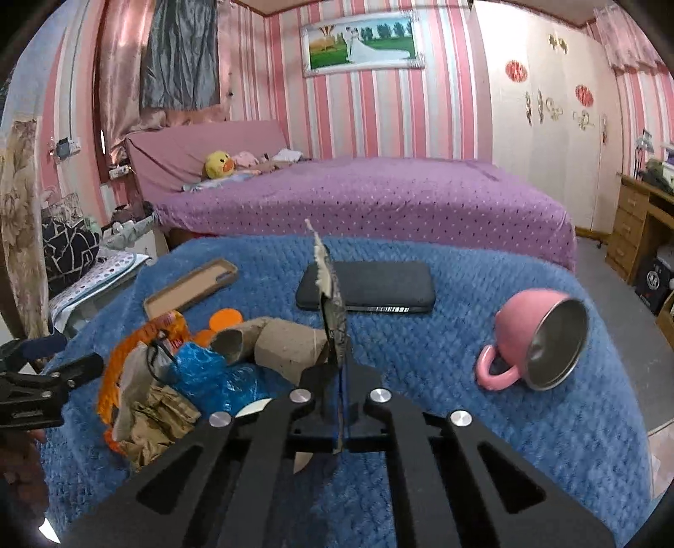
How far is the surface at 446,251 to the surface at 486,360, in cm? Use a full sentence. The Euclidean distance from the surface at 446,251 to the surface at 486,360 measures 19.0 cm.
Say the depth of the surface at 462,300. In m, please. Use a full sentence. The camera is separated from the surface at 462,300 by 0.265 m.
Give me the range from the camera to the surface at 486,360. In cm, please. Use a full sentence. The surface at 486,360 sits 18.6 cm from the camera.
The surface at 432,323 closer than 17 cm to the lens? No.
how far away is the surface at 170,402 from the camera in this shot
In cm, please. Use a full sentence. Looking through the camera, the surface at 170,402 is about 13.3 cm away.
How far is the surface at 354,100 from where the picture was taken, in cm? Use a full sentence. The range from the camera to the surface at 354,100 is 230.8 cm.
